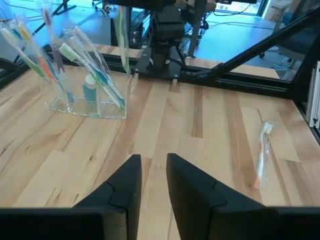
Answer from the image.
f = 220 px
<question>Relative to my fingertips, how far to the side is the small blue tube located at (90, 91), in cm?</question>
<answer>10.2 cm to the left.</answer>
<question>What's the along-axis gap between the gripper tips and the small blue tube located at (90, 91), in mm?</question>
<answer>Approximately 333 mm.</answer>
